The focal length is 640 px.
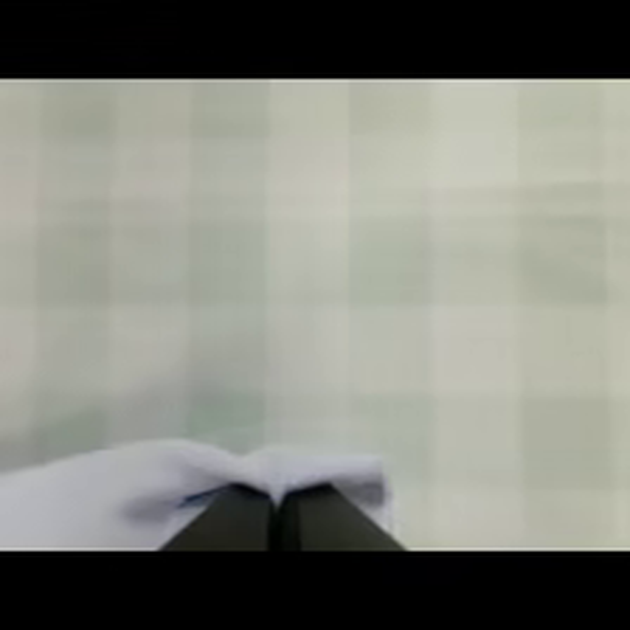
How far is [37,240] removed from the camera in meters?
0.334

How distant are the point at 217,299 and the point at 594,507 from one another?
0.655 feet

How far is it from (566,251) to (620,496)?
4.52 inches

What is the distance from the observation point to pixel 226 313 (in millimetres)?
322

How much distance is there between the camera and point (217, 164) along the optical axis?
32.8 centimetres

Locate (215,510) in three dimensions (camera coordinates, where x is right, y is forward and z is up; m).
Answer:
(-0.014, 0.151, -0.037)

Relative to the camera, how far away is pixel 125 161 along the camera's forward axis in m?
0.333

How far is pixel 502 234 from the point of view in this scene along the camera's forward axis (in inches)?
12.25

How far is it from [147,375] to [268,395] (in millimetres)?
62

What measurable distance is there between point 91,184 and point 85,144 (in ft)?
0.070

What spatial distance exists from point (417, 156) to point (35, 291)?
0.205 m

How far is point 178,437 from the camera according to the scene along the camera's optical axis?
1.043 feet

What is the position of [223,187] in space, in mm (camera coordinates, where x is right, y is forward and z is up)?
(-25, 327, 83)

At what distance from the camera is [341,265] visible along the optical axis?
31.8 centimetres

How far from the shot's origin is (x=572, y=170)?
0.310 m

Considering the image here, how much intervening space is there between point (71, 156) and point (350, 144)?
0.144m

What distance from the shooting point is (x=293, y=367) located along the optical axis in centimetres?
31.6

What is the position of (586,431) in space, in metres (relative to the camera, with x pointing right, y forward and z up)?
(0.143, 0.296, -0.037)
